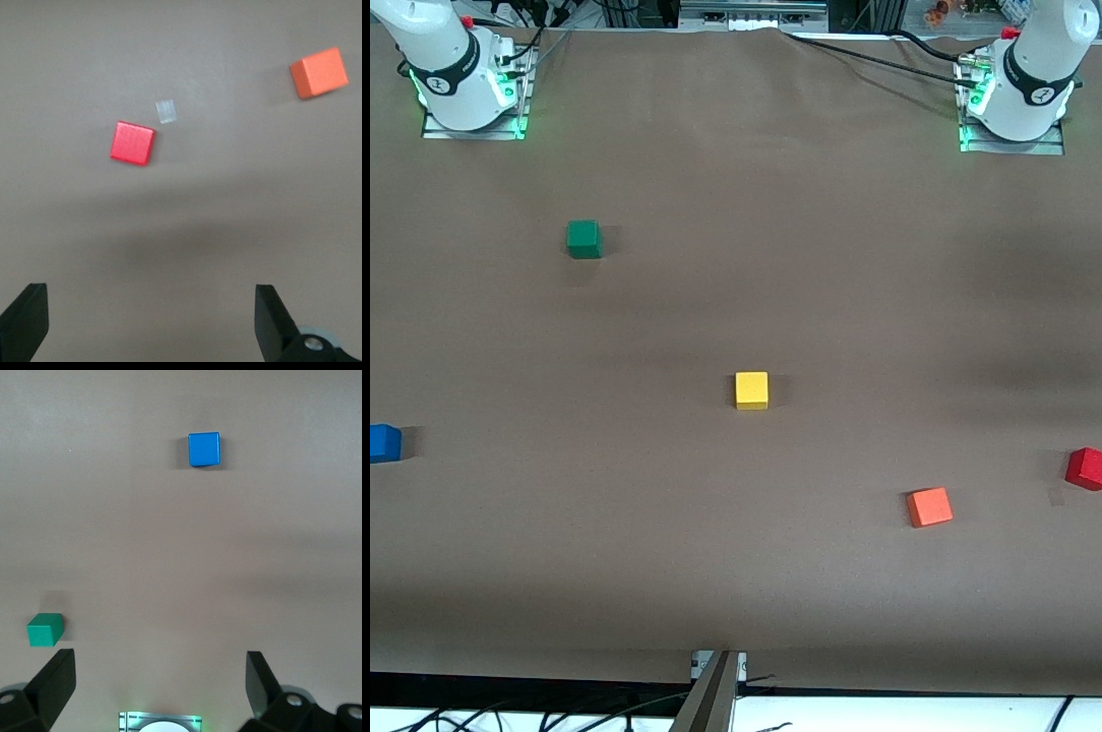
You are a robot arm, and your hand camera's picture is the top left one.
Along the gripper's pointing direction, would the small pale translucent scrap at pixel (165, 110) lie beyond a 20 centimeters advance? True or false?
True.

